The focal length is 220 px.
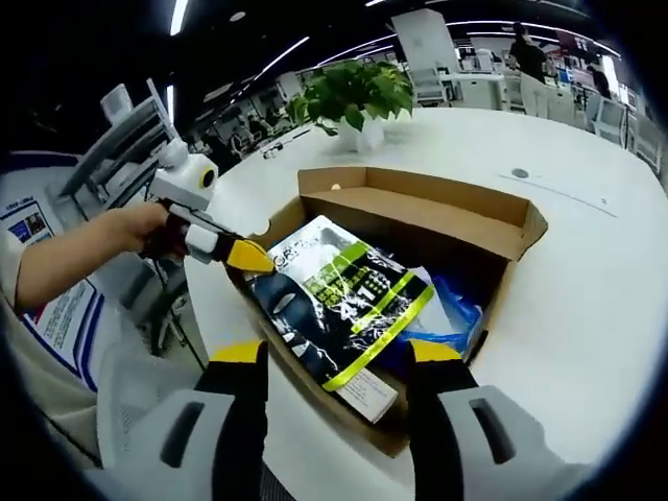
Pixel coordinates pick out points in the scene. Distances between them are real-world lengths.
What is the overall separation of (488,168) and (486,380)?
1.291ft

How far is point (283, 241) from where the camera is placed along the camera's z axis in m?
0.247

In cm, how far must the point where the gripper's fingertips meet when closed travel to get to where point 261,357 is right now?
5.8

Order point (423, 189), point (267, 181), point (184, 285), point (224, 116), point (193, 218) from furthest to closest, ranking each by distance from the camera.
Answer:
point (224, 116), point (184, 285), point (267, 181), point (423, 189), point (193, 218)

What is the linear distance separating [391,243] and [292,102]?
1.845 ft

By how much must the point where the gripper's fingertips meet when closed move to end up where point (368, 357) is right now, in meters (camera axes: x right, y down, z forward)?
(0.013, 0.024, 0.016)

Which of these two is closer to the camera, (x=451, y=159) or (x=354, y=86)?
(x=451, y=159)

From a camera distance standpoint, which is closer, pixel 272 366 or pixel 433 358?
pixel 433 358

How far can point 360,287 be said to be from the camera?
0.183 meters

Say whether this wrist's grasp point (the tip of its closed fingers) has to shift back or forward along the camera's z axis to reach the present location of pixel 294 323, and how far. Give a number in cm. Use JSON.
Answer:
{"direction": "forward", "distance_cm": 4.9}

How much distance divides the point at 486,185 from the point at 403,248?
25.3cm

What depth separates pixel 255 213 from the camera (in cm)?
58.3

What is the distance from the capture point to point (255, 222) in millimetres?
536

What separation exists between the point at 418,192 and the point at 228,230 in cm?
28.7

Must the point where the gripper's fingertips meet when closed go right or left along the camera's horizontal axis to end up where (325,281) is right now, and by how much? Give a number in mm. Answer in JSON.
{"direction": "left", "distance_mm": 20}

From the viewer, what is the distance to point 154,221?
0.185 meters

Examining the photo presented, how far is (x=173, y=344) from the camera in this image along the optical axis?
139.2cm

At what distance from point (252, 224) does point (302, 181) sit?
0.269m

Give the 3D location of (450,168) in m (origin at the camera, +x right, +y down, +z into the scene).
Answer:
(0.242, -0.164, 0.395)

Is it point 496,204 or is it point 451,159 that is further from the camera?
point 451,159

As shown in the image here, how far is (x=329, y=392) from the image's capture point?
5.33 inches

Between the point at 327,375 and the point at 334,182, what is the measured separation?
30.3 cm

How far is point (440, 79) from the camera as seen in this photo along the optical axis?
2.102 meters

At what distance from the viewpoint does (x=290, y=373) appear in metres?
0.219

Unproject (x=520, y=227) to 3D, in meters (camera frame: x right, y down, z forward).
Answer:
(0.243, -0.026, 0.212)

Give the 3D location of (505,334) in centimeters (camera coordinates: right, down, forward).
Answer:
(17.0, 8.7, 15.7)

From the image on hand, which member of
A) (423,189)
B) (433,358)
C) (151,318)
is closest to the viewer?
(433,358)
